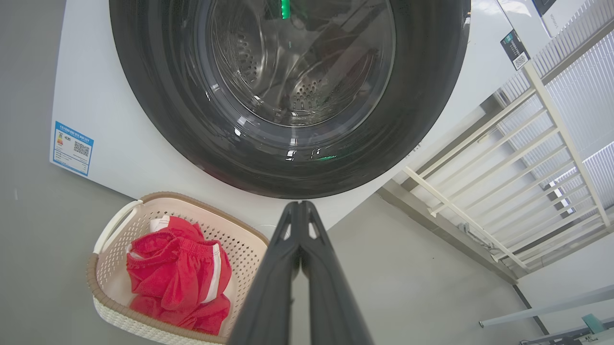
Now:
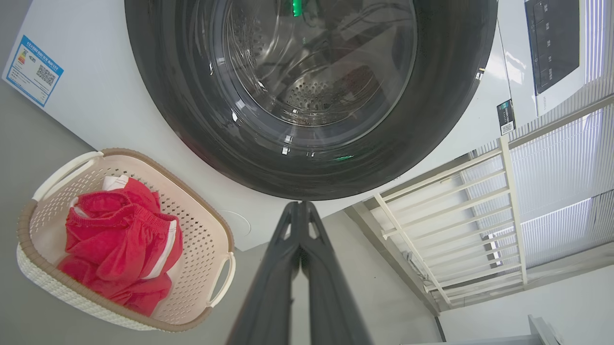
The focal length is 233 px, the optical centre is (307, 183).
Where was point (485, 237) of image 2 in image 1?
[546, 187]
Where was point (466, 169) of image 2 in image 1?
[501, 120]
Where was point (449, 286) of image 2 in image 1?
[520, 250]
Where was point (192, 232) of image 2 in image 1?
[237, 252]
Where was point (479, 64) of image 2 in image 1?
[465, 8]
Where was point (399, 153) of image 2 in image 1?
[410, 122]
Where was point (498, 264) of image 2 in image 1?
[569, 212]
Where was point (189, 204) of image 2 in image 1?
[227, 227]
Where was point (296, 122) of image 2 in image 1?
[302, 124]
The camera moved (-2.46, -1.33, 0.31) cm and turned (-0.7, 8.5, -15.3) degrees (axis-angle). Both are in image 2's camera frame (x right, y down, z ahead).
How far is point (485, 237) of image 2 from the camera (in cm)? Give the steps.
Same point in image 1: (546, 187)
Lens distortion: too large to triangulate
Depth by eye ≈ 192.2 cm
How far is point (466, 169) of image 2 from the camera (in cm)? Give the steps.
Same point in image 1: (501, 120)
Lens distortion: too large to triangulate
Depth by eye ≈ 159.2 cm
